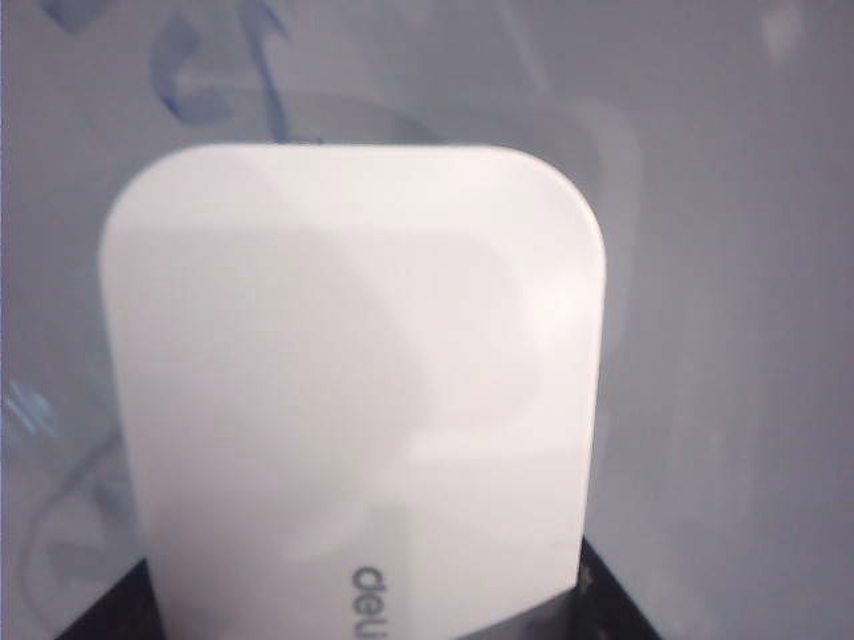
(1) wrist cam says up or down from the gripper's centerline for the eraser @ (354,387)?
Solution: up
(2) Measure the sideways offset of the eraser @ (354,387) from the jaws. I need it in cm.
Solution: left by 0.2
